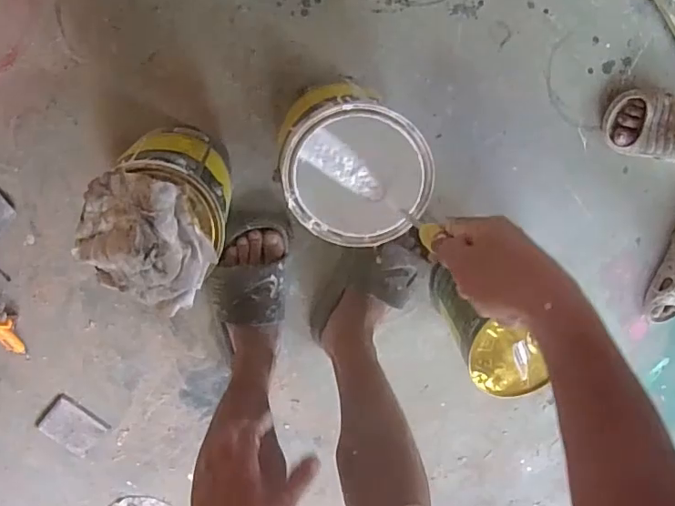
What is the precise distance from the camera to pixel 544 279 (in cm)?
35.4

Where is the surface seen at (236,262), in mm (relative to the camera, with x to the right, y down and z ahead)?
(-145, 13, 803)

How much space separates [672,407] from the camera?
115.3 centimetres

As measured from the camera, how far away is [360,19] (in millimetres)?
713

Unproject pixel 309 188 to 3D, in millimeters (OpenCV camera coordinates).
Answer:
(-32, -76, 654)

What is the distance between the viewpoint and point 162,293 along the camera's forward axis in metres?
0.596

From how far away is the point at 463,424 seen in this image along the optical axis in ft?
3.503

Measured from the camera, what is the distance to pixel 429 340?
985 millimetres

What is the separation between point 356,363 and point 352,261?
5.93 inches

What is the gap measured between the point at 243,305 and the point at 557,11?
645 mm

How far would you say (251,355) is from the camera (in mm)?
788

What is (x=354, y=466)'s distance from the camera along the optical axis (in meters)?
0.661

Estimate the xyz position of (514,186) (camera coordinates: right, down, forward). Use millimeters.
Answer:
(276, -110, 849)

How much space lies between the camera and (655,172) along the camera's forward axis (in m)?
0.864
